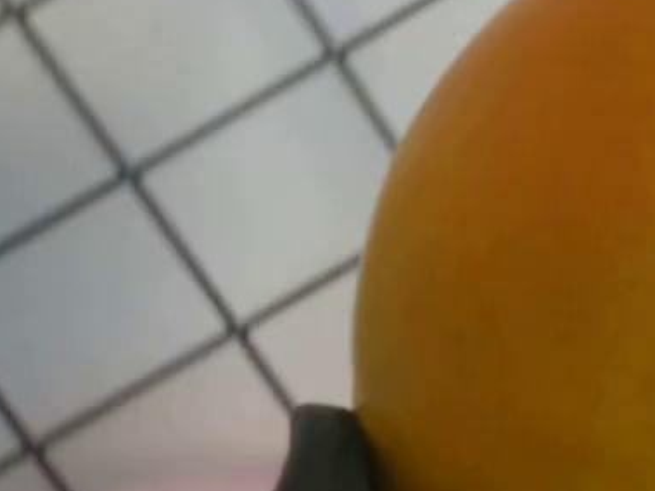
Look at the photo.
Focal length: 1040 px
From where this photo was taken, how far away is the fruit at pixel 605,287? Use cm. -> That's 8.5 centimetres.
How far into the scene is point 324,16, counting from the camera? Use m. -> That's 0.207 metres.
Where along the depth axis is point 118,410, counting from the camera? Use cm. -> That's 20.6 centimetres.
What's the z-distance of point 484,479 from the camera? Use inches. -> About 3.5 inches.
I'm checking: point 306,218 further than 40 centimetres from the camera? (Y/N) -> N
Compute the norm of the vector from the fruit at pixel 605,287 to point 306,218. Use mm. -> Around 127 millimetres.
